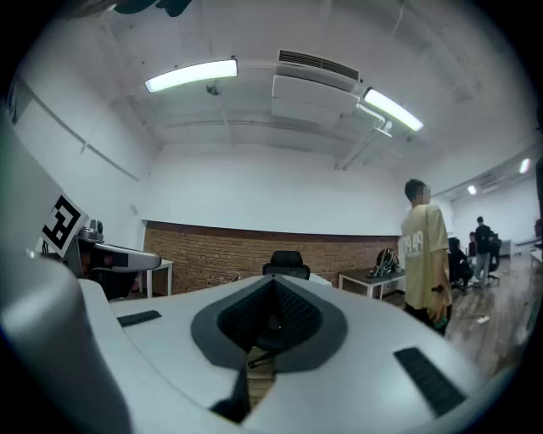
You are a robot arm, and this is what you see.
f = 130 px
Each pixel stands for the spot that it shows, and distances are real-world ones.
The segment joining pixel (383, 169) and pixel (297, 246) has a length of 2.86 m.
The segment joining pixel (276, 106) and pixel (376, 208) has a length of 2.57 m.
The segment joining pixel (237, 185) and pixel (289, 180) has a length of 0.88 m.
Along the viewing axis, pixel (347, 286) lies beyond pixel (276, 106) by 0.73 m.
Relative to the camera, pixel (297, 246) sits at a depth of 2.06 m.
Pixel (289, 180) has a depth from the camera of 2.15 m.
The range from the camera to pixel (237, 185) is 2.05 m.
